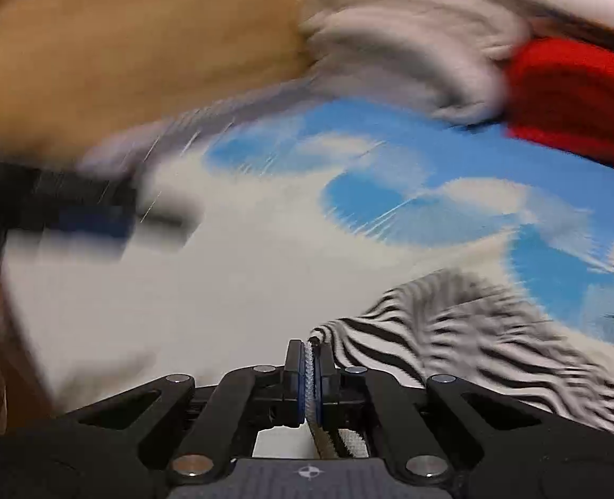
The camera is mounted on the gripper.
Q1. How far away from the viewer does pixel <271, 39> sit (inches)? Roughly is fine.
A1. roughly 41in

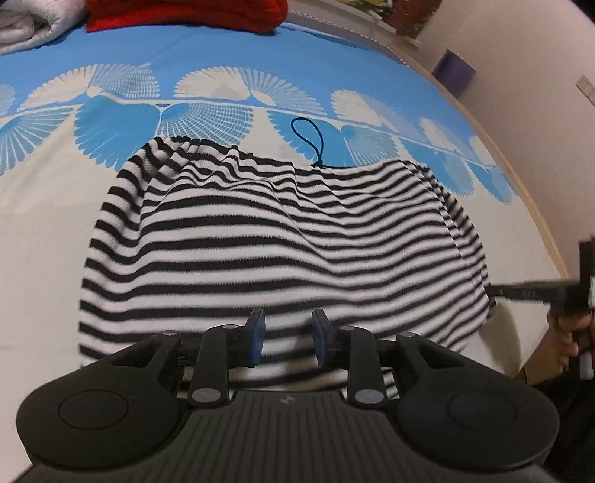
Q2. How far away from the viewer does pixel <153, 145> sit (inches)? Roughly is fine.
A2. roughly 9in

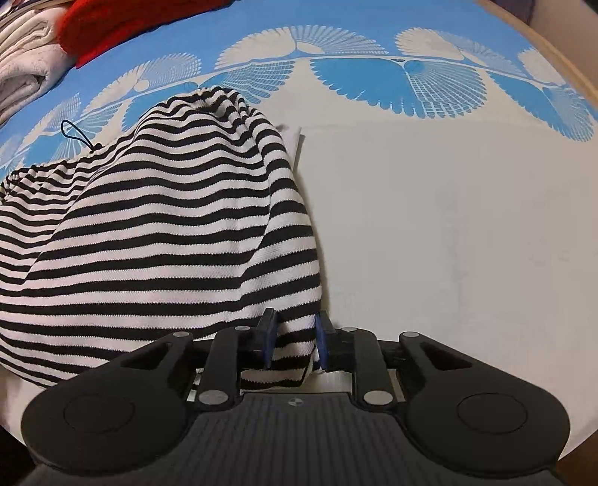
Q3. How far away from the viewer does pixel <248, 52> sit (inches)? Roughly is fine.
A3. roughly 15in

